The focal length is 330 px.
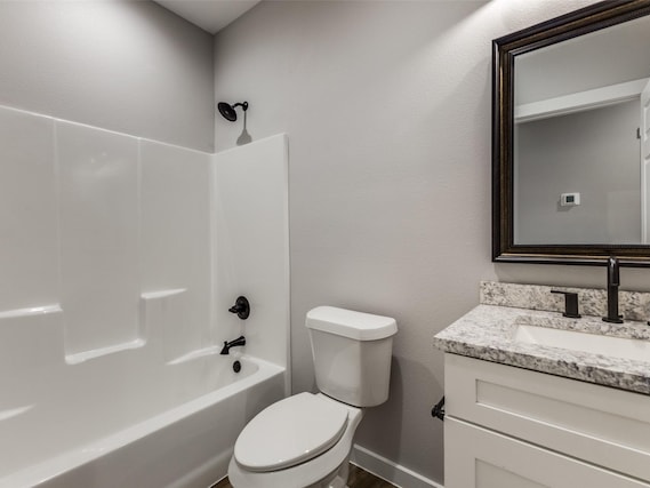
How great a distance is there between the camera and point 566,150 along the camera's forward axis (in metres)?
1.15

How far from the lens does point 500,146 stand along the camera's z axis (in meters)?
1.21

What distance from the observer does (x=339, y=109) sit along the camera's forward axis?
5.61 feet

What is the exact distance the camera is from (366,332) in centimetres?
134

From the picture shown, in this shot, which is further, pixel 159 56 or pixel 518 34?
pixel 159 56

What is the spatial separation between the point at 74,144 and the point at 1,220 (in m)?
0.48

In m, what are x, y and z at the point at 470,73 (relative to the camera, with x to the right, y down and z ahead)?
(0.58, -0.68, 1.31)

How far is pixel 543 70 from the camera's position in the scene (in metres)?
1.18

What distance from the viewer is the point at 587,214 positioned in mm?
1103

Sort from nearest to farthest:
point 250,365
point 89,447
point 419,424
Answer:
point 89,447
point 419,424
point 250,365

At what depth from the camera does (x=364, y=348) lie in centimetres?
137

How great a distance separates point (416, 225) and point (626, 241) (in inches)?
27.5

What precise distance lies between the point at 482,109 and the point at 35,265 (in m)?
2.10

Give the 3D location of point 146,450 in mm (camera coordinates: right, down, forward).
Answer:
(-691, 803, 1283)

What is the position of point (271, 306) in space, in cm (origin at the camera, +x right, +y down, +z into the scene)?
(-32, 38, 199)

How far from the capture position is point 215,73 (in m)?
2.40

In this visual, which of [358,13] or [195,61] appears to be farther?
[195,61]

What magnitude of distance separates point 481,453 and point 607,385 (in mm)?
336

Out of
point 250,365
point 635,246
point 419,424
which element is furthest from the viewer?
point 250,365

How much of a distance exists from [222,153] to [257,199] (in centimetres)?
50

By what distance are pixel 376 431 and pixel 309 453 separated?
24.7 inches

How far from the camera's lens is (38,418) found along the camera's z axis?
5.03 ft
